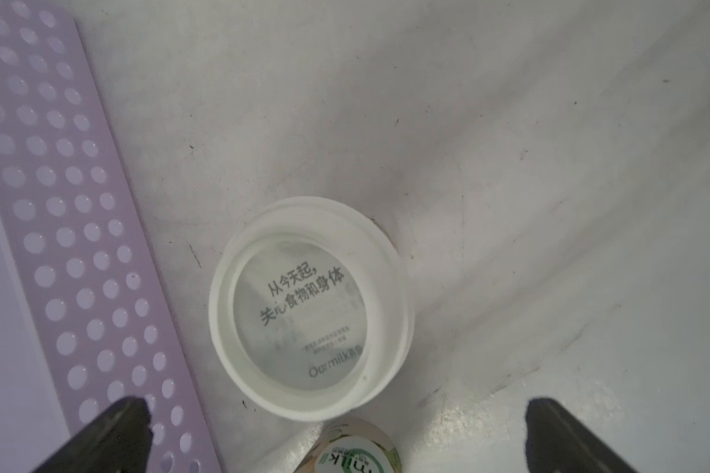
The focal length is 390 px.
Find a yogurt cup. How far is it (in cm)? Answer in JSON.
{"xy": [311, 318], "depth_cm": 14.0}
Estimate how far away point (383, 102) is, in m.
0.191
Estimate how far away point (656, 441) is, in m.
0.168
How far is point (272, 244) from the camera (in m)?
0.134
